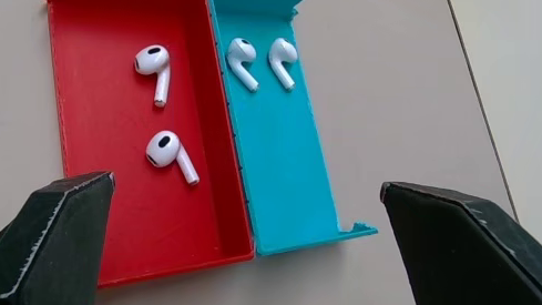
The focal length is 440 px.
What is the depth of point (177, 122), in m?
0.225
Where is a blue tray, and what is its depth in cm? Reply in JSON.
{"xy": [285, 178], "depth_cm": 24.1}
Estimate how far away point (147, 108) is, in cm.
22.1
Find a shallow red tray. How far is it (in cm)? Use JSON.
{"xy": [110, 9], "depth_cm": 22.5}
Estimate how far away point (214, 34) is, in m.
0.217
